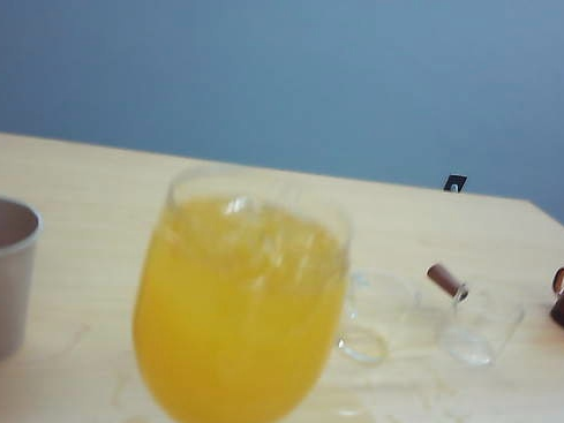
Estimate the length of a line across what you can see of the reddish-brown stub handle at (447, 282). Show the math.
Real size: about 4.5 cm
Opposite edges: (431, 267), (463, 297)
Size in pixels = sqrt((463 - 431)^2 + (297 - 267)^2) = 44 px
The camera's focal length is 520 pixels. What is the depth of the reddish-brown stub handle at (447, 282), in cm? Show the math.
Distance = focal length * real size / size in pixels = 520 * 4.5 / 44 = 53.2 cm
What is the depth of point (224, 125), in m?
1.82
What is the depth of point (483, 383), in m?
0.46
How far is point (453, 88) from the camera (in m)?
2.01
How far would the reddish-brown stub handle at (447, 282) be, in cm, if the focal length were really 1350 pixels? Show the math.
Distance = focal length * real size / size in pixels = 1350 * 4.5 / 44 = 138.1 cm
